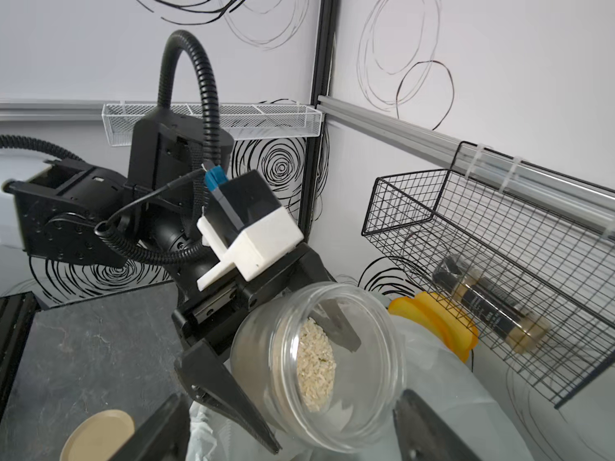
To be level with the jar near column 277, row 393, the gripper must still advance 2.6 cm.
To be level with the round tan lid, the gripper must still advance 15.5 cm.
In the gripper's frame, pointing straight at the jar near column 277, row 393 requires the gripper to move down.
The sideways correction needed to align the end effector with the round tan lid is 24.1 cm to the left.
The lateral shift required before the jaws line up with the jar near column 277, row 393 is 0.8 cm to the left.
